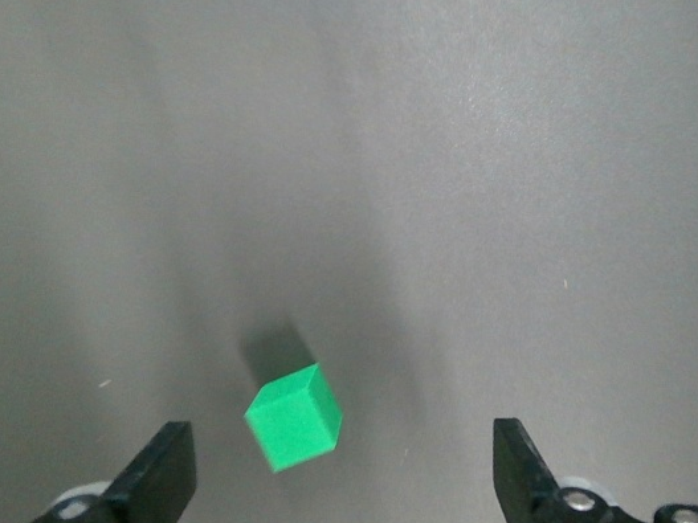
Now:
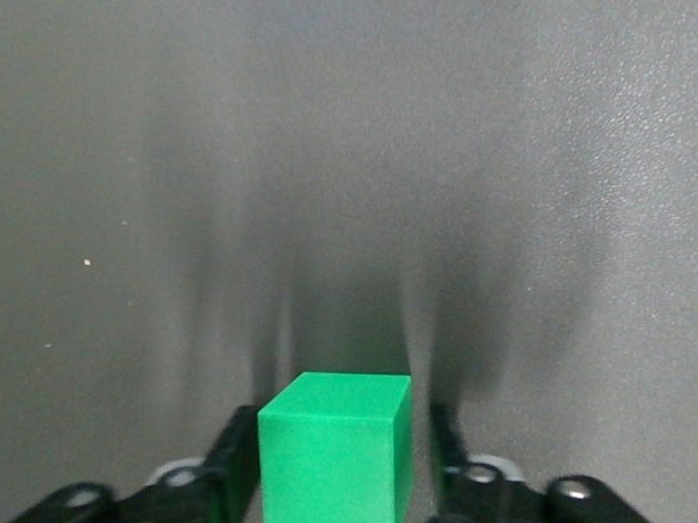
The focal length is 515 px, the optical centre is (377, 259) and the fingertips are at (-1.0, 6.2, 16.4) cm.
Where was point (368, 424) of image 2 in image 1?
[297, 395]
